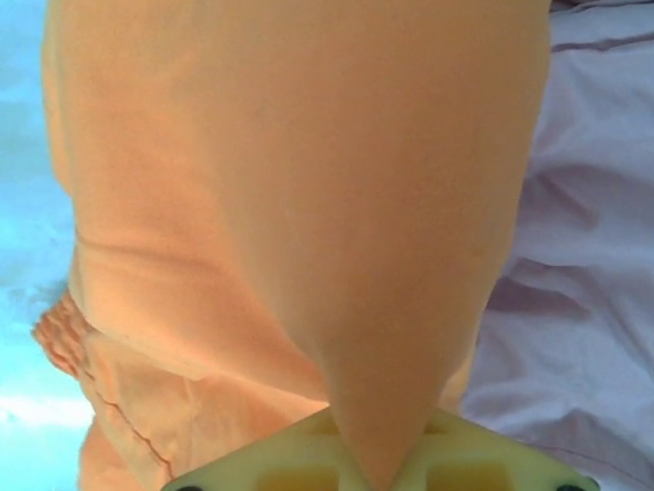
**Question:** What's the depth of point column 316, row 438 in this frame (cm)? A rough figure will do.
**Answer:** 8 cm

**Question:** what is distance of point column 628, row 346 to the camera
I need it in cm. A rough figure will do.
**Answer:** 25 cm

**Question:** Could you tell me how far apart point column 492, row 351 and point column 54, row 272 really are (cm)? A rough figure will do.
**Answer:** 22 cm

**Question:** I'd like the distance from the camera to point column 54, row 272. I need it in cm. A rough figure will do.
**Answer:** 29 cm

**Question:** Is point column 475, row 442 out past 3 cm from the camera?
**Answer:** Yes

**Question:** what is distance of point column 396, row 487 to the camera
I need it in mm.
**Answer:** 64 mm

